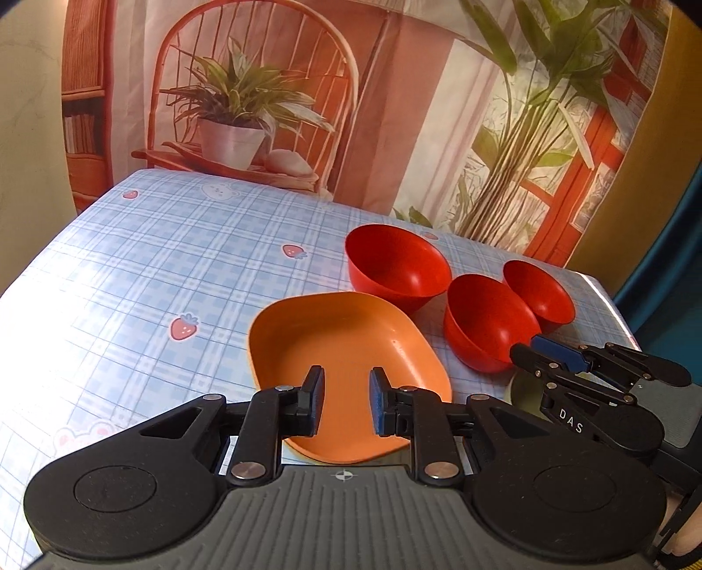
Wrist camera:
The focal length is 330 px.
Relative to the camera, the checked tablecloth @ (154, 272) sits at a depth of 0.30 meters.
The distance between the lens and the spot at (184, 320) is 0.27 meters.
Of the two, the orange plate @ (347, 347) and the spot at (148, 391), the one nearest the camera is the spot at (148, 391).
